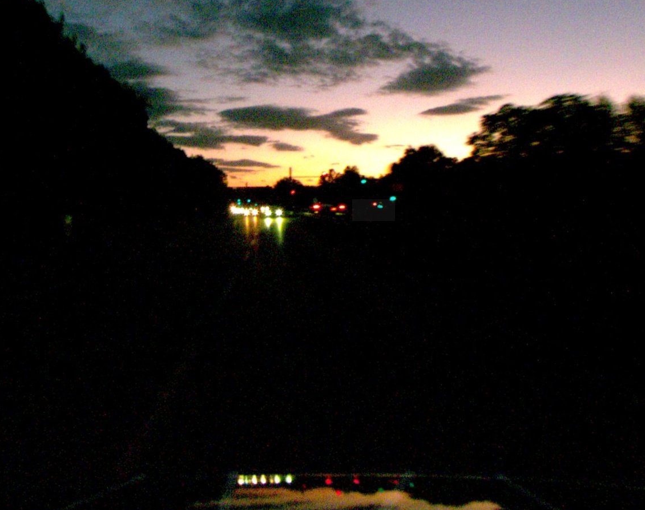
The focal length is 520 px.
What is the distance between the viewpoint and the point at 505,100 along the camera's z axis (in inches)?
2501

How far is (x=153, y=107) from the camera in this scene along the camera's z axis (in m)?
59.3

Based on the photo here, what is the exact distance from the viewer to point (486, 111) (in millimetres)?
63027

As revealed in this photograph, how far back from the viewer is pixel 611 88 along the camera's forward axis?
57.8m

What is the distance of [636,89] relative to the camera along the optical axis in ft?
176

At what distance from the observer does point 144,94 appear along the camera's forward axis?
5882 cm

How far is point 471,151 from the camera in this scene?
62.8 m

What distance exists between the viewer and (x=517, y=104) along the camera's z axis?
60926 mm

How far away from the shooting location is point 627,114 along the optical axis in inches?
2157
